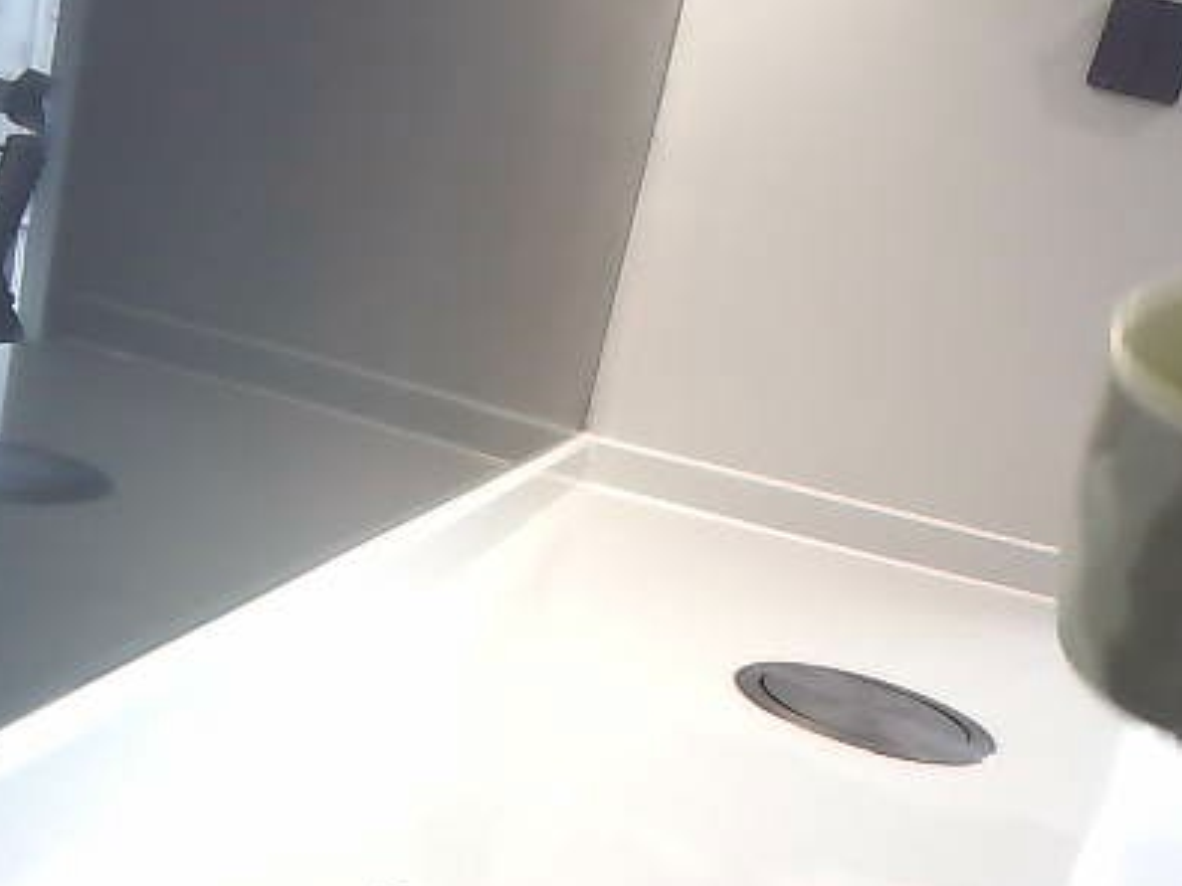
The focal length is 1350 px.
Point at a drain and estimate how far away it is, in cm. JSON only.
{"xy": [861, 711], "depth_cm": 86.7}
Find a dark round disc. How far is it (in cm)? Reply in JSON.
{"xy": [10, 472], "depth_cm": 43.1}
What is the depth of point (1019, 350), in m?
1.297
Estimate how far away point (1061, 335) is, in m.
1.287
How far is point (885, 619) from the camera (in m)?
1.143
